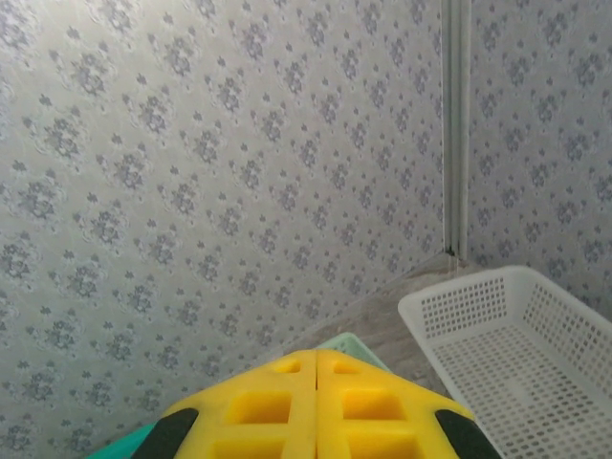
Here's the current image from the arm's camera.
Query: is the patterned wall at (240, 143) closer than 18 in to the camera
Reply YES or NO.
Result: NO
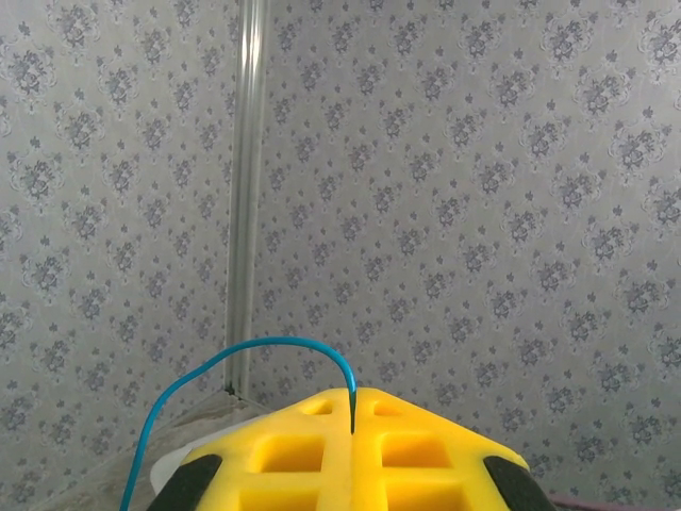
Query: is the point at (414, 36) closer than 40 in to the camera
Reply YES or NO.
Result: YES
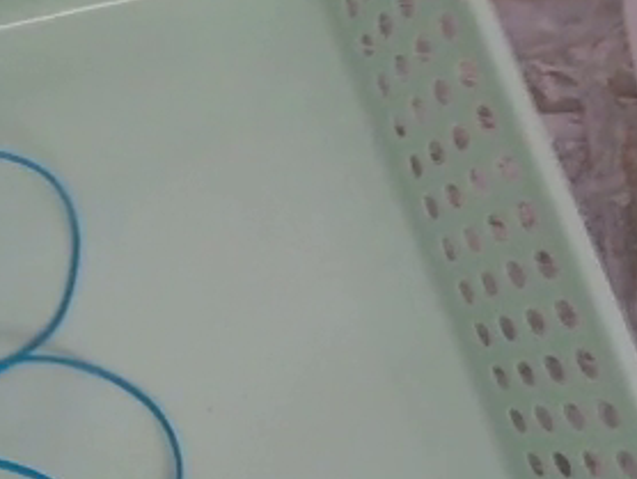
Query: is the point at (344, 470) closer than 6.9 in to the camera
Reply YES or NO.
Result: NO
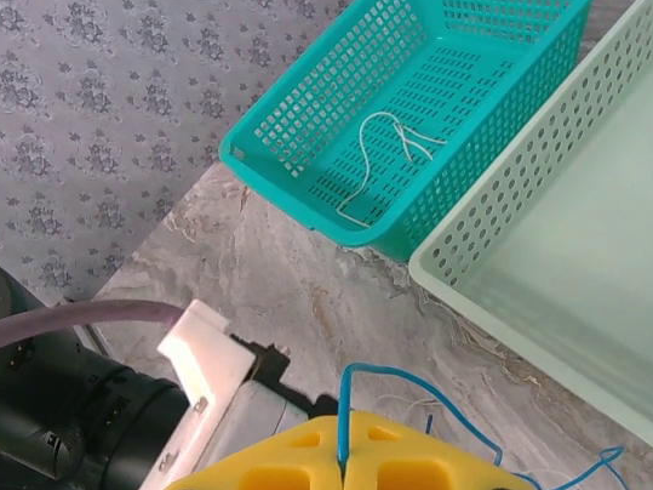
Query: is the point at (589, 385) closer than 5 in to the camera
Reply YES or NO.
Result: NO
